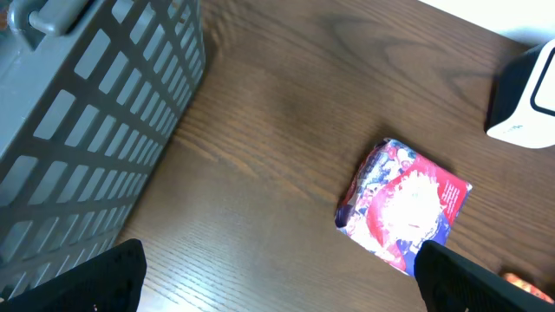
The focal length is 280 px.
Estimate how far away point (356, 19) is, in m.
0.429
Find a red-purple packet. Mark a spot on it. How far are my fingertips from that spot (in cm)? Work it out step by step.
Where the fingertips would meet: at (276, 256), depth ≈ 9.5 cm
Red-purple packet: at (400, 207), depth ≈ 32.2 cm
Forward = object depth - fingertip depth = 32.2 - 9.5 = 22.7 cm
Right of the fingertips ≈ 13.9 cm
Down from the fingertips ≈ 2.5 cm
Straight-line distance = √(forward² + right² + down²) = √(22.7² + 13.9² + 2.5²) = 26.7 cm
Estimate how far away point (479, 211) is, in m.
0.394
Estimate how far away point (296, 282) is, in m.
0.362
